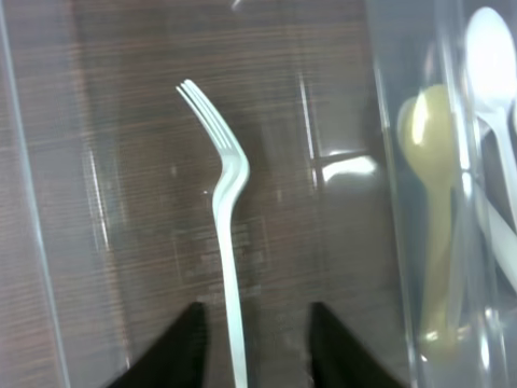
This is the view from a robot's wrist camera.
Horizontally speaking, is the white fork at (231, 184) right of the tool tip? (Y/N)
N
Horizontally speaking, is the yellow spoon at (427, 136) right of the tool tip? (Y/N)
Y
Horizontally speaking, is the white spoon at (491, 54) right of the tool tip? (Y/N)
Y
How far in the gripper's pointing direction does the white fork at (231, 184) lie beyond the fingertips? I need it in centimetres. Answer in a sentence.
Measured along the approach axis, the fingertips are short of the white fork at (231, 184) by 9.8 centimetres.
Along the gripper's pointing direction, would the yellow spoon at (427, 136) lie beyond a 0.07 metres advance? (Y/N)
Y
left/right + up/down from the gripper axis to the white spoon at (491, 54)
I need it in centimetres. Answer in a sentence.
In the gripper's frame, pointing the fingers straight at the white spoon at (491, 54) calls for a shift of 12.8 centimetres to the right and 5.8 centimetres up.
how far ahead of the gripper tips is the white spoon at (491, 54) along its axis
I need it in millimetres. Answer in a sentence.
Measured along the approach axis, the fingertips are short of the white spoon at (491, 54) by 136 millimetres.
